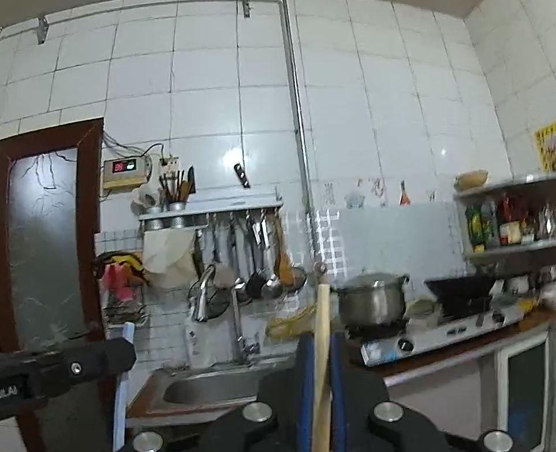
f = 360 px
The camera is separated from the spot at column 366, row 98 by 67.8 in.
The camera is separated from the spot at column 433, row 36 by 75.3 in.
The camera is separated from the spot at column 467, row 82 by 74.6 in.
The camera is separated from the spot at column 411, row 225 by 64.7 in.
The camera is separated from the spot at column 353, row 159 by 64.7 in.
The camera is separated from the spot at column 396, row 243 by 63.5 in.
